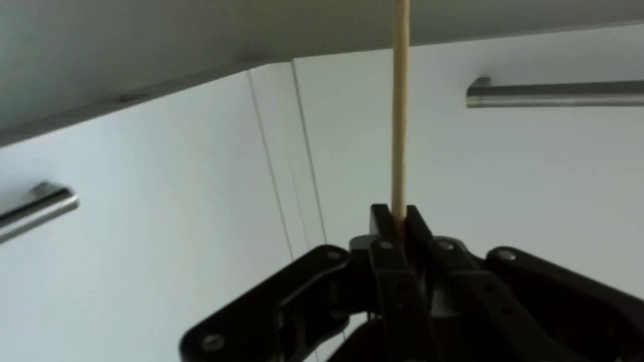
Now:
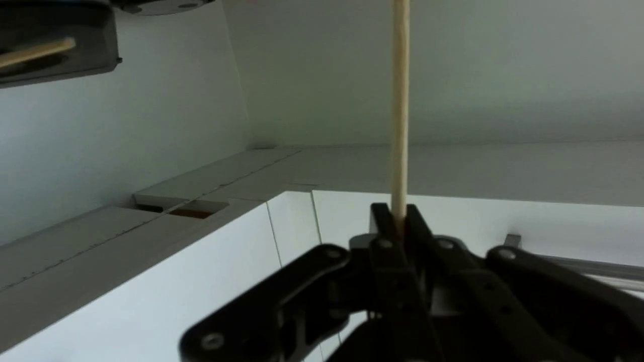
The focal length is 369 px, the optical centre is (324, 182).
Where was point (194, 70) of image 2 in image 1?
out of view
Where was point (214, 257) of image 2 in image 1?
[196, 117]
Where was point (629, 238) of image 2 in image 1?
[590, 63]
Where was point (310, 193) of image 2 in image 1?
[291, 62]
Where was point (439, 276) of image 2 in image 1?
on the gripper
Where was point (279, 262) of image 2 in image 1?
[263, 136]
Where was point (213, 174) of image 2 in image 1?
[202, 80]
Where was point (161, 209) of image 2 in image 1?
hidden
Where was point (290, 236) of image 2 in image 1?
[273, 112]
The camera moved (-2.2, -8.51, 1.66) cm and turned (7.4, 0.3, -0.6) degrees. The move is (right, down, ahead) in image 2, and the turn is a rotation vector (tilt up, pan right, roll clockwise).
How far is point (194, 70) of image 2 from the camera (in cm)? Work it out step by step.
Same point in image 1: out of view, so can't triangulate
Depth by eye ≈ 70.6 cm
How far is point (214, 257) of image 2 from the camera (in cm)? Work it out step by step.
Same point in image 1: (196, 117)
Lens distortion: small
Corrected for the turn = (196, 117) rotated by (-7.4, -0.3, 0.6) degrees = (196, 164)
Disparity in y = 164 − 257 = -93 px
Pixels from centre = 164 − 182 = -18 px
Depth = (focal length × move down − pixels from centre × move ahead) ÷ disparity = (369 × (-8.51) − (-18) × 1.66) ÷ (-93) = (-3140.19 − (-29.88)) ÷ (-93) = -3110.31 ÷ (-93) = 33.4 cm
